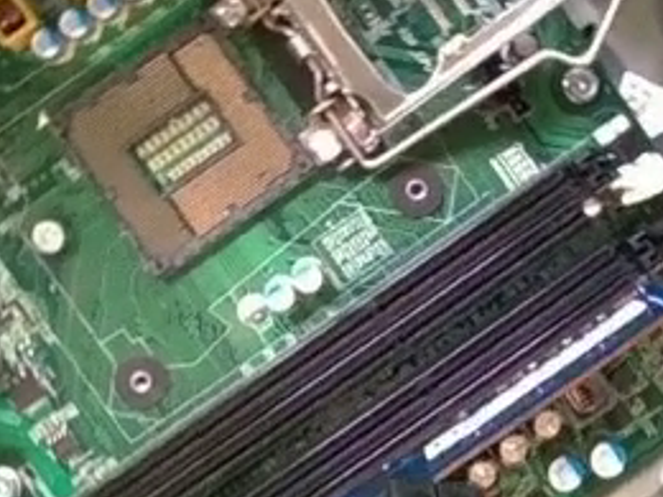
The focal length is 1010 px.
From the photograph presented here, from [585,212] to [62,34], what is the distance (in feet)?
0.395

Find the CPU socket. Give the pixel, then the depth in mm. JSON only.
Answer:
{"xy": [172, 146], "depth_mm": 223}

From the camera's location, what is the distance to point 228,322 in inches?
8.88

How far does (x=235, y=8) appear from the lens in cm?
21.9

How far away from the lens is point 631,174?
206 millimetres

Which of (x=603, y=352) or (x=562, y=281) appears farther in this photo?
(x=562, y=281)

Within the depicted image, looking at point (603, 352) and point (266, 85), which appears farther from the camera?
point (266, 85)

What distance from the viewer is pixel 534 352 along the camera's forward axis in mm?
219

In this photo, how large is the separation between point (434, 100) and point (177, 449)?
3.75 inches

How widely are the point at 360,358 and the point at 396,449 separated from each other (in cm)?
2.2

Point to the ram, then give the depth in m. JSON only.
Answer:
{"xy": [554, 368], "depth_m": 0.203}

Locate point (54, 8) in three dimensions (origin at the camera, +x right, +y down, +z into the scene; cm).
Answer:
(-6.0, -5.2, 22.2)

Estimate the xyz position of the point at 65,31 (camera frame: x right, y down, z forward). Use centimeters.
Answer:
(-5.6, -4.6, 21.4)

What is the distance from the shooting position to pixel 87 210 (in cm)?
22.4

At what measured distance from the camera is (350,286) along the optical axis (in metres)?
0.225

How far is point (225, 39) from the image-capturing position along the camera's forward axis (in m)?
0.218

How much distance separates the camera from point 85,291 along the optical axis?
225mm

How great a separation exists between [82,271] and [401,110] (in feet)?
0.259
